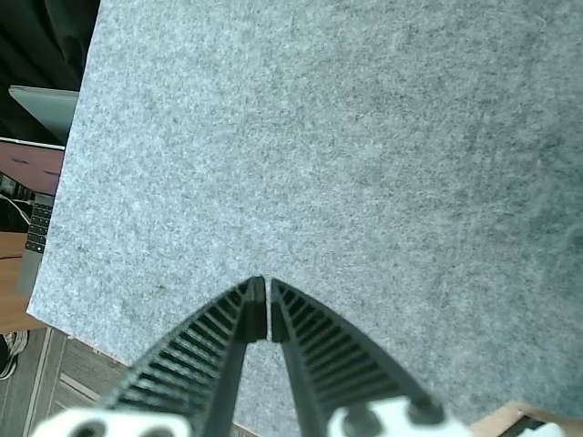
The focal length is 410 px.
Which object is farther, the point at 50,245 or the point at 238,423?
the point at 50,245

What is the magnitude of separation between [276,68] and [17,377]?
1.685 meters

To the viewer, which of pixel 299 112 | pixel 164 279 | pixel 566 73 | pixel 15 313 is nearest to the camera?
pixel 566 73

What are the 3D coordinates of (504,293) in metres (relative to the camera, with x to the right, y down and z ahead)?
(0.128, 0.045, 0.247)

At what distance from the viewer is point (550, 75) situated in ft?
0.802

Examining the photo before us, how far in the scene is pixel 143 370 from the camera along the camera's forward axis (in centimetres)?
9.1

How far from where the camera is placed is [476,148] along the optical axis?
0.259 meters

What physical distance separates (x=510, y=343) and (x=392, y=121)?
158 millimetres

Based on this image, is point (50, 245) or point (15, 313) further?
point (15, 313)

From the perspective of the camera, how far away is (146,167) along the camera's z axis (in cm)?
37.5

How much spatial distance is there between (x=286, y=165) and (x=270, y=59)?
0.287 feet

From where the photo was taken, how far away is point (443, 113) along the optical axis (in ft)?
0.883

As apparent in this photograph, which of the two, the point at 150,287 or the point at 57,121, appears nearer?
the point at 150,287

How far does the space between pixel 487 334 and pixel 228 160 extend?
0.225 metres

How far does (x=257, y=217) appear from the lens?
32.3 cm

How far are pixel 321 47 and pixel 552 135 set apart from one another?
0.548 feet

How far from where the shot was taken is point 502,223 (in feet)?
0.820

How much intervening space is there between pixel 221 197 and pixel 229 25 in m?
0.145

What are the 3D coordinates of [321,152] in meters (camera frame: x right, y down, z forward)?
(0.023, -0.049, 0.303)

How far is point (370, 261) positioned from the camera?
0.927 ft

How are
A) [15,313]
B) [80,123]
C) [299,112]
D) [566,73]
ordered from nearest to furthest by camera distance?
[566,73] < [299,112] < [80,123] < [15,313]

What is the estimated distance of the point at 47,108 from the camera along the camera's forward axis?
2.328 ft

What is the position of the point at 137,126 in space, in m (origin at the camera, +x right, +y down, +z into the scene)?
(-0.142, -0.087, 0.384)
